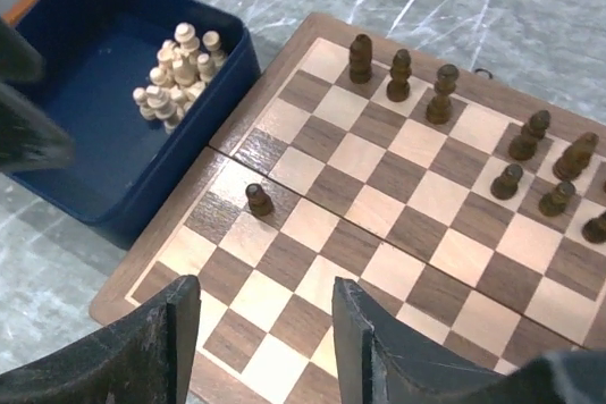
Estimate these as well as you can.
Along the direction of approach, how far does the board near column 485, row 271 lie ahead of the tips? Answer in meters. Round it. Just the number.
Answer: 0.09
gap between jaw tips and the dark pawn near column 602, row 226? Answer in meters. Round it. Just the number.
Answer: 0.23
Along the gripper's forward direction, how far do the fingertips have left to the blue tray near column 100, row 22? Answer in meters. Round it. Just the number.
Answer: 0.36
Side offset from my fingertips to the board? Answer in meters. Round it. Just the number. Count right as positive.
Answer: 0.13
distance left right from fingers to the blue tray? Answer in meters. Round it. Just the number. Count right as positive.
Answer: -0.17
